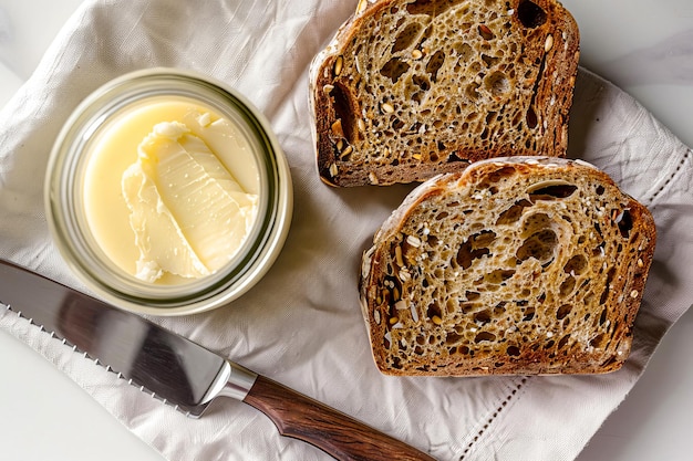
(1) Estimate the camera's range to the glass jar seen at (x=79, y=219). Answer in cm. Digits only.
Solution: 39.1
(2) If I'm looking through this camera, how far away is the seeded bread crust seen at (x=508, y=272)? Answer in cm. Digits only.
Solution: 41.6
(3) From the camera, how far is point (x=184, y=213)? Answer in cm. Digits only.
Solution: 39.1
